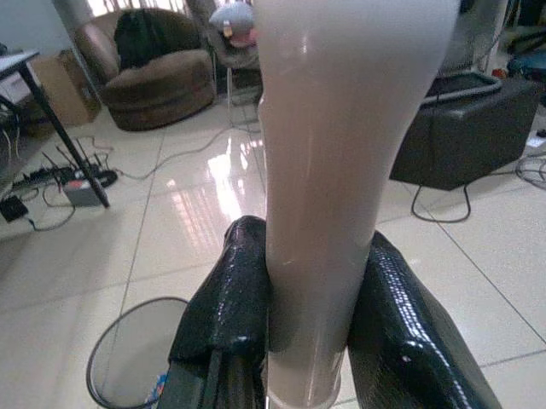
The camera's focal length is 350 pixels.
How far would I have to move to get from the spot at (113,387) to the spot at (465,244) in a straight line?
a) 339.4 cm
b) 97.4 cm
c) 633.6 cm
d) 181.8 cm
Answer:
b) 97.4 cm
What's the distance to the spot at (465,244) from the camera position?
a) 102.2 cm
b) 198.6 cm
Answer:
a) 102.2 cm
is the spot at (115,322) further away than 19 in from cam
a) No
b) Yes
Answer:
b) Yes
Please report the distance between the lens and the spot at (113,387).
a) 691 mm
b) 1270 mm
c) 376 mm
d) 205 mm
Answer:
a) 691 mm
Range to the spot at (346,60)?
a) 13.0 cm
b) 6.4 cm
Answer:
b) 6.4 cm
